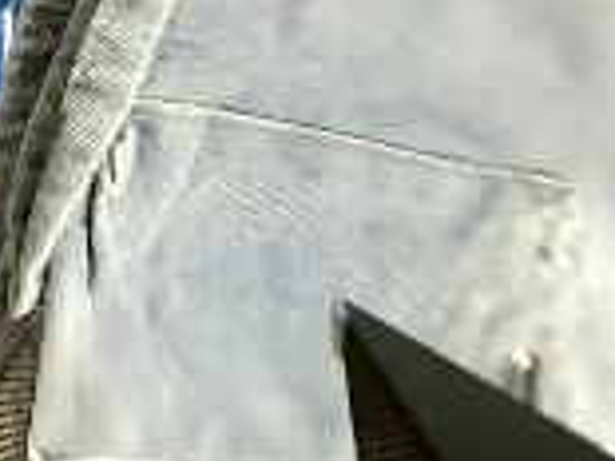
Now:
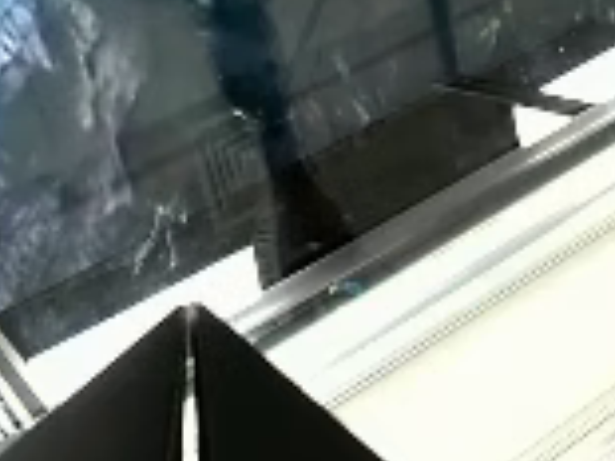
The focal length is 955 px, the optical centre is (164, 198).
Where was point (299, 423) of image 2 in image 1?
on the gripper
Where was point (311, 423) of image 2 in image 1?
on the gripper
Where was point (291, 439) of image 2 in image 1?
on the gripper
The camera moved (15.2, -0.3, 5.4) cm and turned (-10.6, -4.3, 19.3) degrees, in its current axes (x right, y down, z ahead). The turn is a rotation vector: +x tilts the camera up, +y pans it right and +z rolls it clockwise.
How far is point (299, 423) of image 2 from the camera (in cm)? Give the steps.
In image 1: it moves with the camera, so can't triangulate
Depth by eye ≈ 12.0 cm
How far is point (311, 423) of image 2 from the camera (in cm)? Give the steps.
In image 1: it moves with the camera, so can't triangulate
Depth by eye ≈ 12.1 cm
